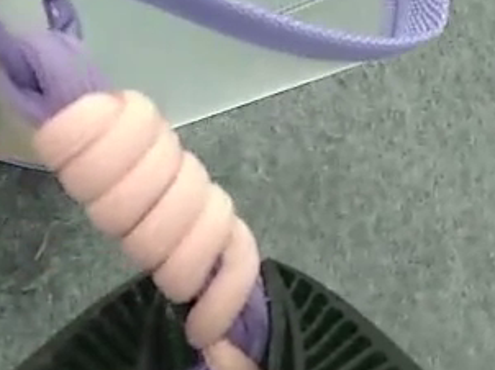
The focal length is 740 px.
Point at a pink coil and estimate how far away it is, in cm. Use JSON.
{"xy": [118, 159], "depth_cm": 9.2}
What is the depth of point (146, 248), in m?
0.094
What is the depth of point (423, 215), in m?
0.423
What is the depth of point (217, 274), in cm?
10.1
